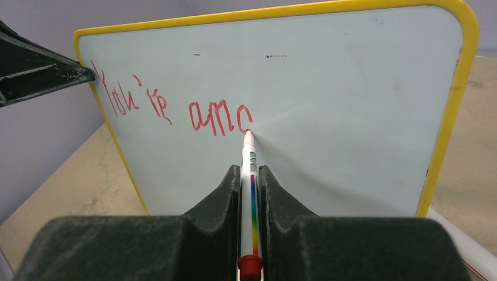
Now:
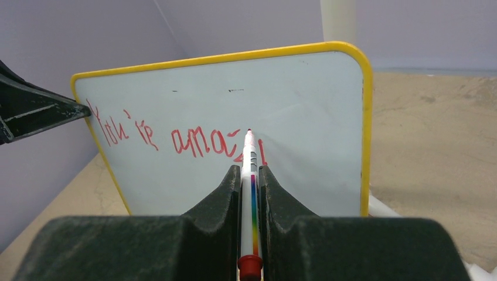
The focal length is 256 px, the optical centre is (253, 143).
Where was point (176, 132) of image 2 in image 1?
[195, 104]
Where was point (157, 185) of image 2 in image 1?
[169, 163]
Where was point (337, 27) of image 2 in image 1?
out of view
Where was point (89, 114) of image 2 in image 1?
[94, 78]
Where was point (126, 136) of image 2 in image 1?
[136, 107]
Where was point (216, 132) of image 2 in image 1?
[244, 107]
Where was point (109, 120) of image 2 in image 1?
[117, 87]
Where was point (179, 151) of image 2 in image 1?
[196, 128]
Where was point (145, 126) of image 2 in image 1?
[158, 96]
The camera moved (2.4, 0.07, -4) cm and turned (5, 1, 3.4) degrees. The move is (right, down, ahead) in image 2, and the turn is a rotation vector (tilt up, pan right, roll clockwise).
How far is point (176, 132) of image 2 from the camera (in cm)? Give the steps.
Match in image 1: (195, 104)
Lens distortion: small
Without the rotation = (195, 104) rotated by (-5, -1, -3.4) degrees = (189, 130)
Parallax in x = 189 - 176 = 13 px
Pixels from centre = 189 - 253 = -64 px
Depth = (focal length * move right - pixels from centre * move ahead) / parallax = (256 * 2.4 - (-64) * (-4)) / 13 = (614.4 - 256) / 13 = 358.4 / 13 = 27.6 cm
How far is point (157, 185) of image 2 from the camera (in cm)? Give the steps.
Match in image 1: (169, 163)
Lens distortion: small
Without the rotation = (169, 163) rotated by (-5, -1, -3.4) degrees = (165, 191)
Parallax in x = 165 - 157 = 8 px, too small to triangulate
Estimated depth ~ 33.0 cm
